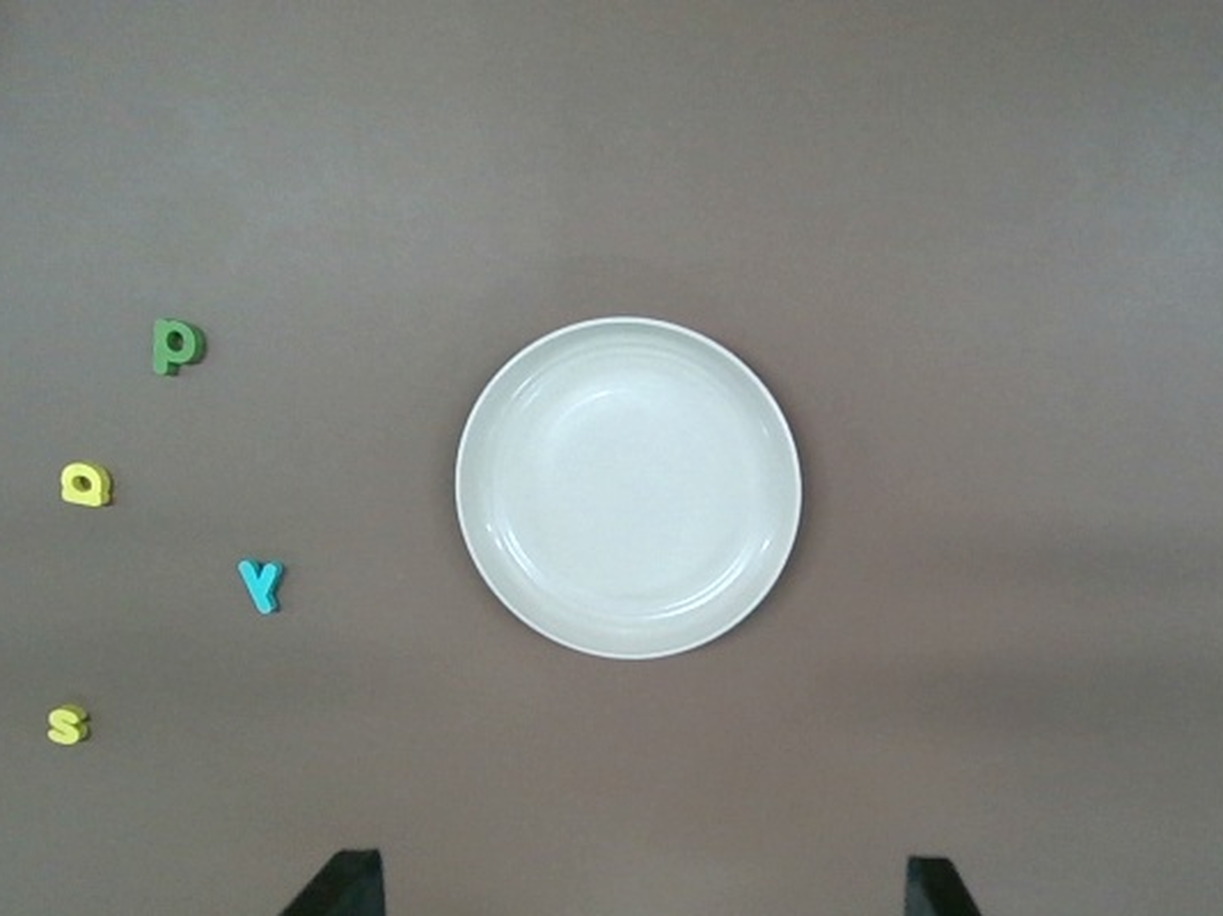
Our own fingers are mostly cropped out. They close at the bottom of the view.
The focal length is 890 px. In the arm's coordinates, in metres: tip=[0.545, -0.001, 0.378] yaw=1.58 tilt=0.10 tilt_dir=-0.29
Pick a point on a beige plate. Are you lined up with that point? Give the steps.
Beige plate: pixel (630, 486)
Where the gripper would land: (706, 518)
Gap right in the image ≈ -0.045 m
Gap up in the image ≈ 0.020 m
Image right, in the arm's axes = (cos(yaw), sin(yaw)) = (cos(1.58), sin(1.58)) = (-0.009, 1.000)
Image up, in the arm's axes = (-sin(yaw), cos(yaw)) = (-1.000, -0.009)
Move = gap right × image right + gap up × image up = -0.045 × (-0.009, 1.000) + 0.020 × (-1.000, -0.009) = (-0.020, -0.045) m
Goal = tip + move = (0.545, -0.001) + (-0.020, -0.045) = (0.525, -0.046) m
Length of the move = √((-0.020)² + (-0.045)²) = 0.049 m
Lined up (within 0.02 m)? 0.049 ≥ 0.02, so no
